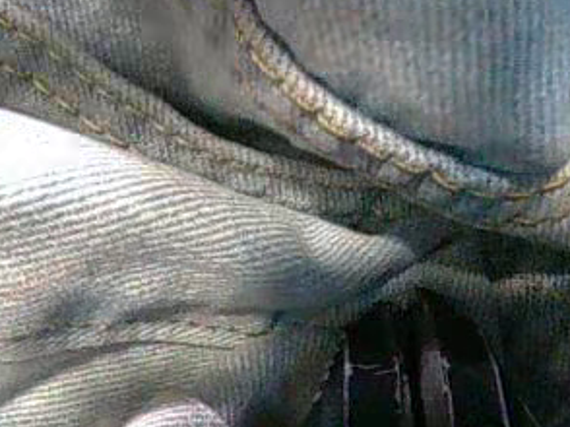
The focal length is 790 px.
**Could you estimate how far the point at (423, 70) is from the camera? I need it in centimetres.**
approximately 6.7 cm

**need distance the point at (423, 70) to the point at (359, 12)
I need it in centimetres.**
approximately 0.7 cm

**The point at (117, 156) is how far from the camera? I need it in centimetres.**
approximately 7.9 cm

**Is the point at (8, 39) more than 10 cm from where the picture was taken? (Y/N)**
N

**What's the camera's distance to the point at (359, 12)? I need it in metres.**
approximately 0.065 m

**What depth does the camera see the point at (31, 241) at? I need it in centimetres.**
approximately 7.4 cm

